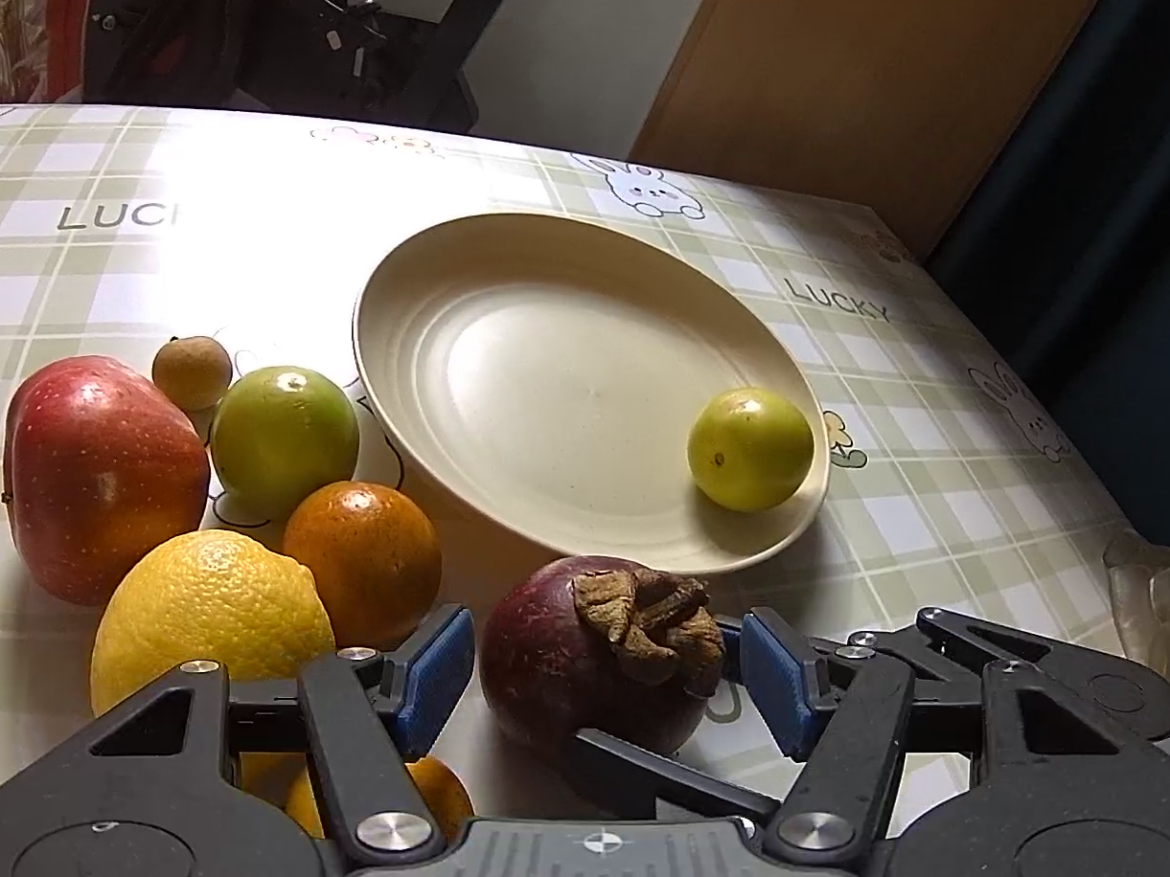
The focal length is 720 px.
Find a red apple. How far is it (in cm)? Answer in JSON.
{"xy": [104, 467], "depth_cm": 13.5}
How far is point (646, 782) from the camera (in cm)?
13.9
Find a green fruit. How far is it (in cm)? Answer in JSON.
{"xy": [749, 441], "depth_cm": 25.1}
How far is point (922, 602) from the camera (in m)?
0.289
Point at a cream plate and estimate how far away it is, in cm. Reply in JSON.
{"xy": [541, 360], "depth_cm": 29.2}
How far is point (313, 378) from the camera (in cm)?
19.1
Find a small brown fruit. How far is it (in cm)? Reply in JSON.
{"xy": [190, 369], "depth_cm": 20.4}
